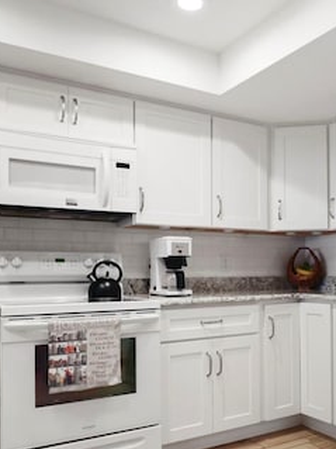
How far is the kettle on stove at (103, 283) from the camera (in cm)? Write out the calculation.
Opposite edges: (104, 258), (104, 301)
Physical size ≈ 25.0 cm
Size in pixels = 301 - 258 = 43 px
Focal length ≈ 470 px
Depth = focal length × physical size / size in pixels = 470 × 25.0 / 43 = 273.3 cm
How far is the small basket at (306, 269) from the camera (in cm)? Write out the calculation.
Opposite edges: (306, 246), (306, 292)
Physical size ≈ 36.0 cm
Size in pixels = 292 - 246 = 46 px
Depth = focal length × physical size / size in pixels = 470 × 36.0 / 46 = 367.8 cm
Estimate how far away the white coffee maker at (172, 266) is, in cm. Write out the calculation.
Opposite edges: (170, 236), (170, 296)
Physical size ≈ 38.8 cm
Size in pixels = 296 - 236 = 60 px
Depth = focal length × physical size / size in pixels = 470 × 38.8 / 60 = 303.9 cm
